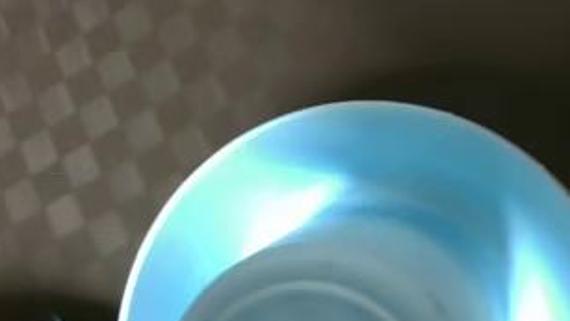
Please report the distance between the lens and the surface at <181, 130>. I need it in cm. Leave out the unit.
20.9
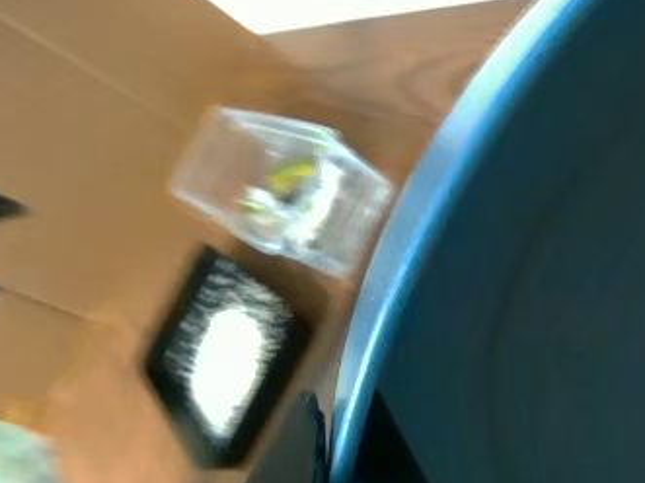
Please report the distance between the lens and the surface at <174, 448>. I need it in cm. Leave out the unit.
76.4
